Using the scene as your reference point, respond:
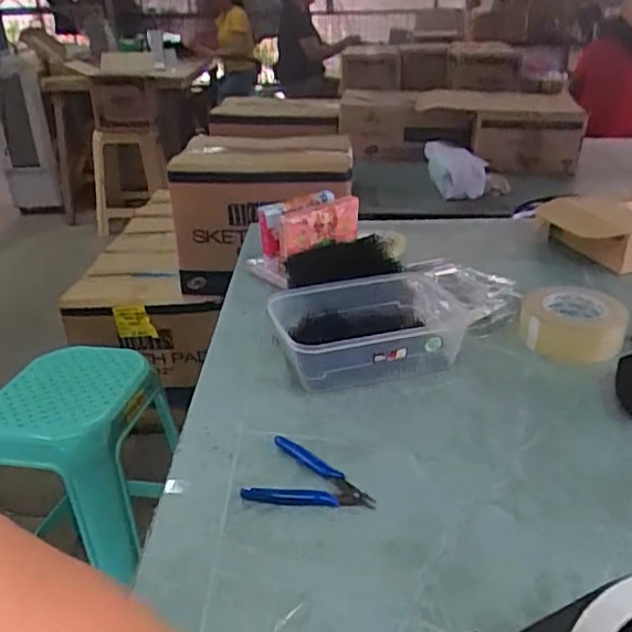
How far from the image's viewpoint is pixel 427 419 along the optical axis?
0.737m

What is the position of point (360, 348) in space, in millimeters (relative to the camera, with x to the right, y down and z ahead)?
(53, 38, 745)

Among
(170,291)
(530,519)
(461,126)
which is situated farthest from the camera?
(461,126)

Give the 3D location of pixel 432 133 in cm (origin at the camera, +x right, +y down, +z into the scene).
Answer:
(43.8, -68.8, 238.2)

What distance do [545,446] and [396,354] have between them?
0.644ft

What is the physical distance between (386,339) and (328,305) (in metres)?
0.160

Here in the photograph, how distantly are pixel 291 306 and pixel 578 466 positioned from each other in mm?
418

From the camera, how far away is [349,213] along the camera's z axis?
1111mm

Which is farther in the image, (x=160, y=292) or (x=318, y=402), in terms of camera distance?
(x=160, y=292)

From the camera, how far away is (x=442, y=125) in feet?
7.649

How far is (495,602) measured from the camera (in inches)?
19.51

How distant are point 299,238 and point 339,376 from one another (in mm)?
393

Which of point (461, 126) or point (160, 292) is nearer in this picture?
point (160, 292)

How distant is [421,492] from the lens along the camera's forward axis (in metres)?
0.620

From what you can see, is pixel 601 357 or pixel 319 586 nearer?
pixel 319 586

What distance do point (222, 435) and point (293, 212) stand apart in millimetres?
486

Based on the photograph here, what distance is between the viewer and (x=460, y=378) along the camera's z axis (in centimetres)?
80.8

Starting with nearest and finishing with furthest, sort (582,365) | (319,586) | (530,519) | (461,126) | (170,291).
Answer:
(319,586)
(530,519)
(582,365)
(170,291)
(461,126)

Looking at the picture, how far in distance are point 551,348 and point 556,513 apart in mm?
292

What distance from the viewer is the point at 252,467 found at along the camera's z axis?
25.93 inches

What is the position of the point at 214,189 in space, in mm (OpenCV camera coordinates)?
(-284, -356, 1783)

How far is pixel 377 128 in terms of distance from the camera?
2413mm

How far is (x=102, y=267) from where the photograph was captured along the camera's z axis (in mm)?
2193
